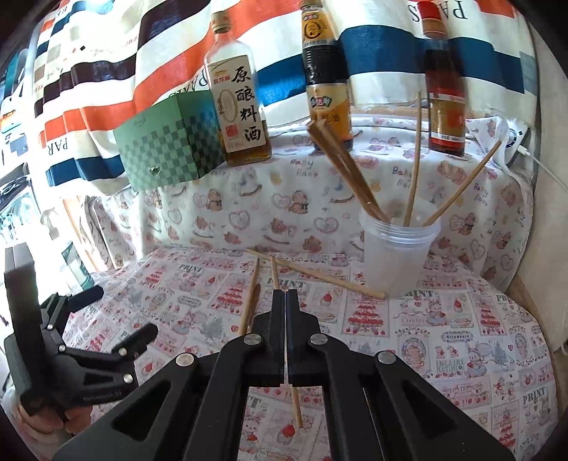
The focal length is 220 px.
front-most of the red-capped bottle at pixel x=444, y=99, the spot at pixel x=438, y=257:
the red-capped bottle at pixel x=444, y=99
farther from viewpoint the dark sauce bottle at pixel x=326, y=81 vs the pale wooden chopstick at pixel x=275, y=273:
the pale wooden chopstick
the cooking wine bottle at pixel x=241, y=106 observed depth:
25 centimeters
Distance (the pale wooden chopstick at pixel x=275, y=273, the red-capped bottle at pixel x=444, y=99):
36 centimeters
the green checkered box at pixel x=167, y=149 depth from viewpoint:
27 centimeters
